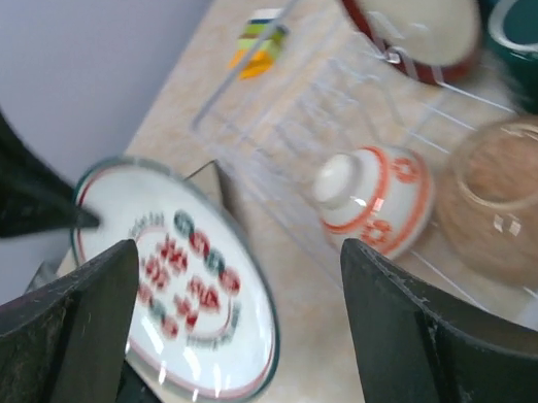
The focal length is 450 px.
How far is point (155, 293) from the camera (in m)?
0.343
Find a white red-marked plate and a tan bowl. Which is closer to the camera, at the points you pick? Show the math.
White red-marked plate: at (204, 327), depth ≈ 31.6 cm
Tan bowl: at (532, 186), depth ≈ 28.5 cm
Comparison: 28.5 < 31.6
Closer to the camera: tan bowl
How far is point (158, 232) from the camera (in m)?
0.318
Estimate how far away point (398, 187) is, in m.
0.350
